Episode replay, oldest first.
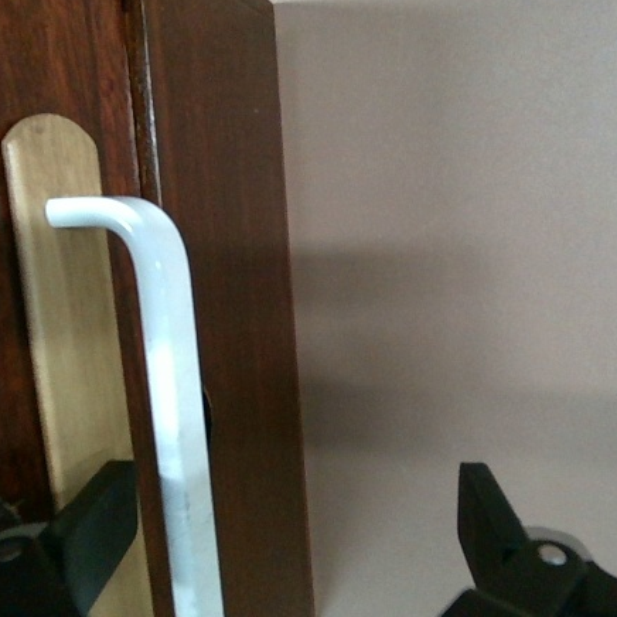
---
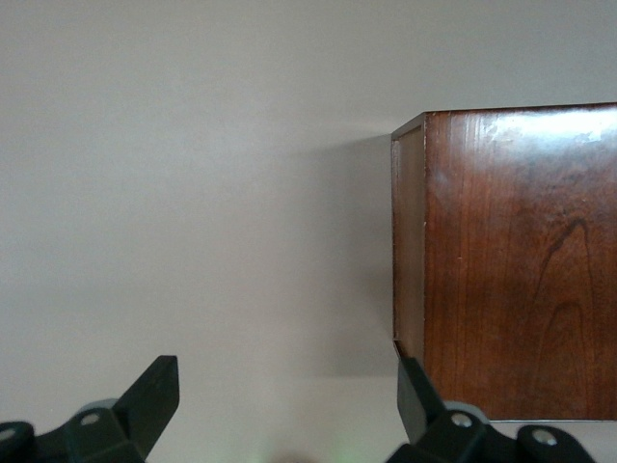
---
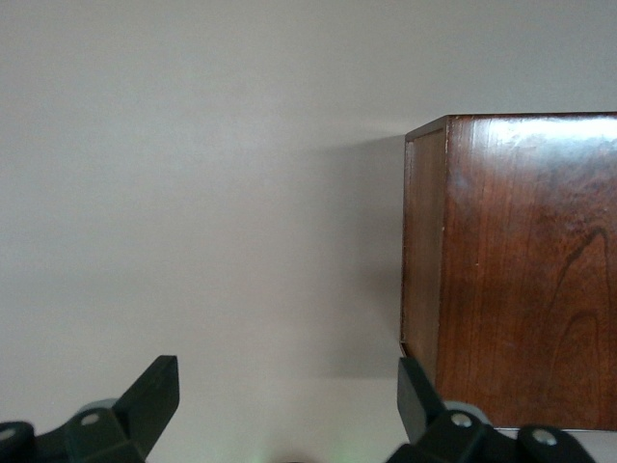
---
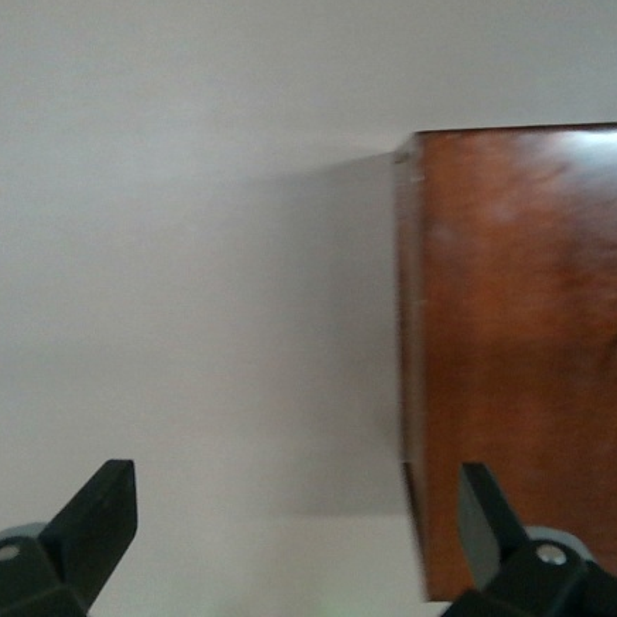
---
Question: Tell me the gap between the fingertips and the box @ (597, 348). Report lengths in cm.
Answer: 28.5 centimeters.

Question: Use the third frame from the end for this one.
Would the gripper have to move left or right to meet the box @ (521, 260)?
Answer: Right.

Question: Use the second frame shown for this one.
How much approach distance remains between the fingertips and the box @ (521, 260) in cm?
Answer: 23.0 centimeters.

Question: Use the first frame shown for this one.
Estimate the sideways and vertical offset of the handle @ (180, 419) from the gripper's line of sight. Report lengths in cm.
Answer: 2.6 centimeters to the left and 3.2 centimeters up.

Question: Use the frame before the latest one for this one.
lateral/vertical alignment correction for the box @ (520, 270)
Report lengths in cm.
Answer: 22.8 centimeters to the right and 0.6 centimeters up.

